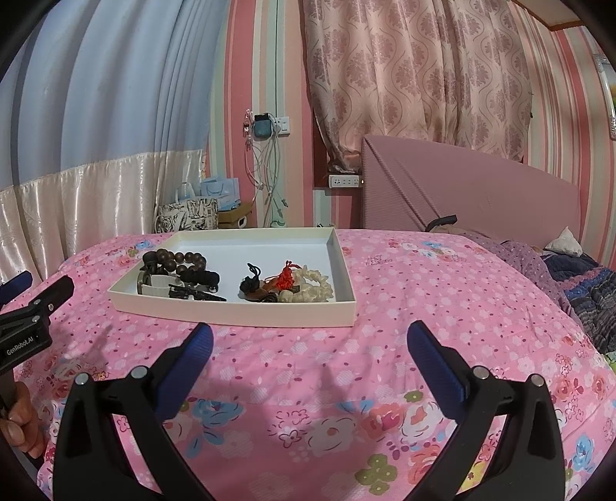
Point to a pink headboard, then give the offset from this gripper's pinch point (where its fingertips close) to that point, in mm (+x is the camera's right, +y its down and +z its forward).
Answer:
(470, 189), offset (827, -363, 850)

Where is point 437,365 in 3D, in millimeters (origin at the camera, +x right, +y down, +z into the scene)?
(45, 40, 68)

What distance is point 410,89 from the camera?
862 millimetres

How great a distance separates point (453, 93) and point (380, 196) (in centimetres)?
73.3

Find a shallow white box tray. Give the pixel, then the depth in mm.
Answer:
(231, 310), 238 mm

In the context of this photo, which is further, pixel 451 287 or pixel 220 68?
pixel 220 68

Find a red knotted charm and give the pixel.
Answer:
(286, 278)

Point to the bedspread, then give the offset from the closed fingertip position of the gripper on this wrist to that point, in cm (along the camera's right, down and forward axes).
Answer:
(443, 308), offset (16.7, 3.3, 12.8)

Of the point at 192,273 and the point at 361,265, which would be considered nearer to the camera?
the point at 192,273

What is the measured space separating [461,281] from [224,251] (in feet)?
1.367

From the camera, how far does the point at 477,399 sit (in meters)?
0.044

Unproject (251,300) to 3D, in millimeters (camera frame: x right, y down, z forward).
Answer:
(-72, 60, 289)

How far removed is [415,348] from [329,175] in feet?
3.519

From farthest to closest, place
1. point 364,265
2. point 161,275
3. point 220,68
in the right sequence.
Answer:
1. point 220,68
2. point 364,265
3. point 161,275

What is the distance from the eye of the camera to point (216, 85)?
0.932 meters

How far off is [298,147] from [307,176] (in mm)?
152

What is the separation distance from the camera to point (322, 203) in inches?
45.92

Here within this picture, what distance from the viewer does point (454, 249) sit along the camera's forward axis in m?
0.425

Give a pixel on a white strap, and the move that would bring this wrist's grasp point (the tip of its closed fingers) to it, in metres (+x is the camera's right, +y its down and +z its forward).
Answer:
(158,287), offset (-0.193, 0.008, 0.128)

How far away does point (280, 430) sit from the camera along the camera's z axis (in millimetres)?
136

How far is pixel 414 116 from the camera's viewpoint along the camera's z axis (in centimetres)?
93.6

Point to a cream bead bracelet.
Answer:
(312, 285)

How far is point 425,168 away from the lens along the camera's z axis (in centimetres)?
97.7
